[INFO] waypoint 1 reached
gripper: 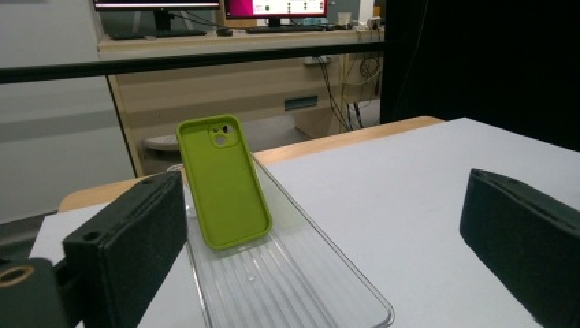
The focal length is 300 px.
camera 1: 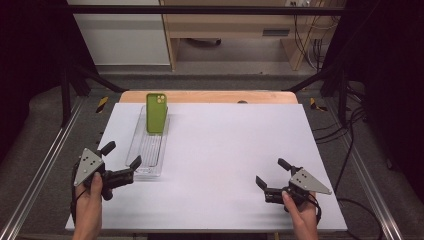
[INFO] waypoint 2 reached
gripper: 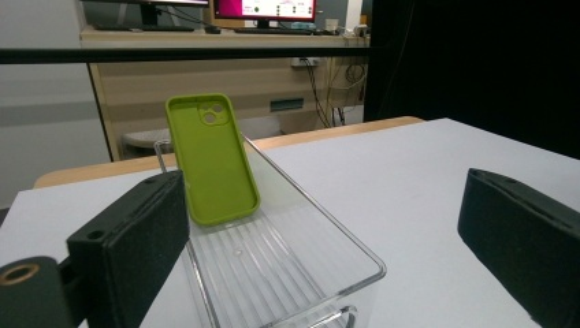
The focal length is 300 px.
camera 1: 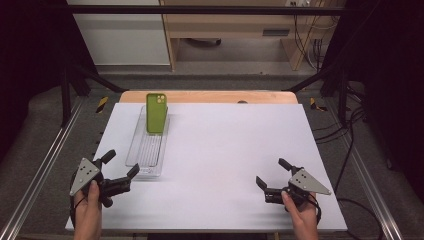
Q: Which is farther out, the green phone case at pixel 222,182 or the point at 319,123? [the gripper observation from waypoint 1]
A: point at 319,123
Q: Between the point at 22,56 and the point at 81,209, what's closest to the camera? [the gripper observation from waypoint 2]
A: point at 81,209
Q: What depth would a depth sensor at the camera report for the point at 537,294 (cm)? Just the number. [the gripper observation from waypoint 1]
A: 6.8
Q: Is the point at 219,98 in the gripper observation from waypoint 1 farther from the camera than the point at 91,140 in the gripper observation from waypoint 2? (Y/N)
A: Y
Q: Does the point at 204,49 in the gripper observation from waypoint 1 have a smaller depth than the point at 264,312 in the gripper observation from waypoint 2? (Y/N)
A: N
